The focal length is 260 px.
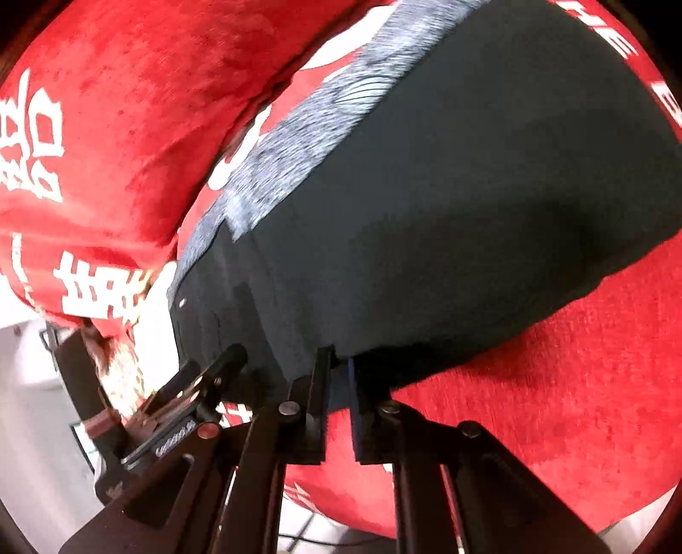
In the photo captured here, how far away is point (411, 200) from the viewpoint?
113 mm

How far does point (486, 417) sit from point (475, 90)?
17.0cm

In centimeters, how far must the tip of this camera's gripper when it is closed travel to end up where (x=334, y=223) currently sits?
7.4

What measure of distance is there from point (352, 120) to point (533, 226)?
0.353 feet

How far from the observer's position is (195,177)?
0.276 meters

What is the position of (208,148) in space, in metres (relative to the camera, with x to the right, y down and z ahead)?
(-0.144, -0.159, 0.235)

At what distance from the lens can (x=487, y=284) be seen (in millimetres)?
99

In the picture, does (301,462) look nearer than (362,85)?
Yes

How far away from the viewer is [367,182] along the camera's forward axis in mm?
125

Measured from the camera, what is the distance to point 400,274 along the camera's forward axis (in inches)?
4.78

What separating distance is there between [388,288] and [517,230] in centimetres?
6.6

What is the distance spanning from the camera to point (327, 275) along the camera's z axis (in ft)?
0.475

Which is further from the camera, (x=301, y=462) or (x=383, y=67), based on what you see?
(x=383, y=67)

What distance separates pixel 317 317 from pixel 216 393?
85mm

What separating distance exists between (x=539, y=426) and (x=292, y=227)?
18.9 centimetres

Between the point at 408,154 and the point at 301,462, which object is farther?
the point at 408,154

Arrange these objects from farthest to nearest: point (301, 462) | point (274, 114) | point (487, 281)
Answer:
point (274, 114) → point (487, 281) → point (301, 462)

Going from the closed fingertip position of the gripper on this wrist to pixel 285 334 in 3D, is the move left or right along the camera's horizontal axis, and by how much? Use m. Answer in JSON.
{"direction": "left", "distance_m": 0.035}

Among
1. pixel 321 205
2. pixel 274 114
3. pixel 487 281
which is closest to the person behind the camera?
pixel 487 281

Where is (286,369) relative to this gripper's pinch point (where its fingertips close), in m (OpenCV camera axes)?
(-0.036, 0.016, 0.041)

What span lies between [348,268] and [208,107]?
0.201m

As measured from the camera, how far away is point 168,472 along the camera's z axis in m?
0.046

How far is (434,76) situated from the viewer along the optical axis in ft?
0.310

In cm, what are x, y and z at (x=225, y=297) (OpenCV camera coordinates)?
(-9.9, 0.5, 21.7)

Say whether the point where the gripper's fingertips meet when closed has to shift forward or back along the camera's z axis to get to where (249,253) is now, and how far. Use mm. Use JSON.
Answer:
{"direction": "forward", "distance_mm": 56}

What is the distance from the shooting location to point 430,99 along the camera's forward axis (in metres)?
0.098

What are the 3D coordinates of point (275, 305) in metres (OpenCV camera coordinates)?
(-0.041, 0.009, 0.170)
